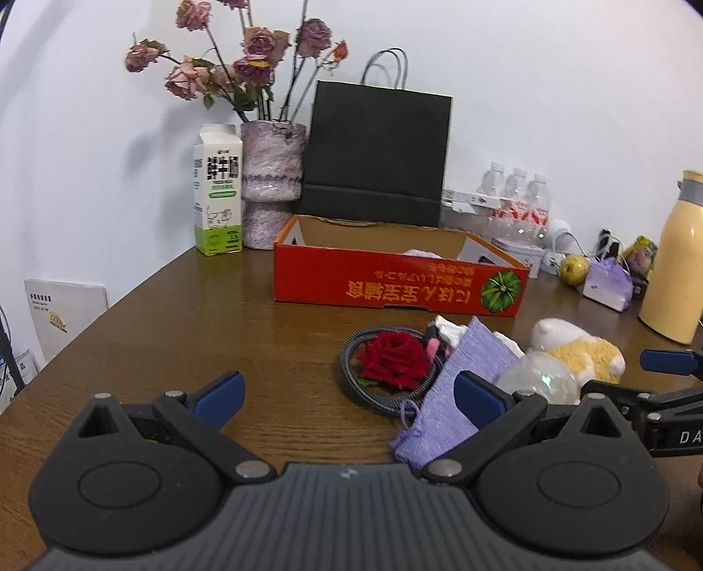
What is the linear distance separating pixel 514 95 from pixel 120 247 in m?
1.037

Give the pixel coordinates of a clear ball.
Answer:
(543, 380)

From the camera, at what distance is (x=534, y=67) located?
0.561 meters

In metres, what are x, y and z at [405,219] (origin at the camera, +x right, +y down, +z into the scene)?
(0.102, -0.135, 0.586)

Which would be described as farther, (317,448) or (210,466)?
(317,448)

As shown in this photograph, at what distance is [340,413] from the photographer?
22.4cm

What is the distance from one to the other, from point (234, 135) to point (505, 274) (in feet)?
1.623

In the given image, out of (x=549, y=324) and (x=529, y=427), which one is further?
(x=549, y=324)

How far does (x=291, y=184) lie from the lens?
22.13 inches

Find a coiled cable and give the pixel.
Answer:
(349, 376)

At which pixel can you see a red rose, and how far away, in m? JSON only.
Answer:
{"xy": [394, 357], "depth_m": 0.247}

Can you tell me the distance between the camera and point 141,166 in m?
0.619

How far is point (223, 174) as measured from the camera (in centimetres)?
50.4

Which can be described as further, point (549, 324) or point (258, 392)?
point (549, 324)

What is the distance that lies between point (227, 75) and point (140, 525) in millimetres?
627

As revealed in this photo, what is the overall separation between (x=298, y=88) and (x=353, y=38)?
0.167 meters

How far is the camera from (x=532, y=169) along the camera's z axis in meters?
0.662

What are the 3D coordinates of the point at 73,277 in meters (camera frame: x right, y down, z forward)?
(-0.806, -0.047, 0.703)

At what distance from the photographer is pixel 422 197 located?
573 mm

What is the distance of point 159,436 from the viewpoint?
0.080m
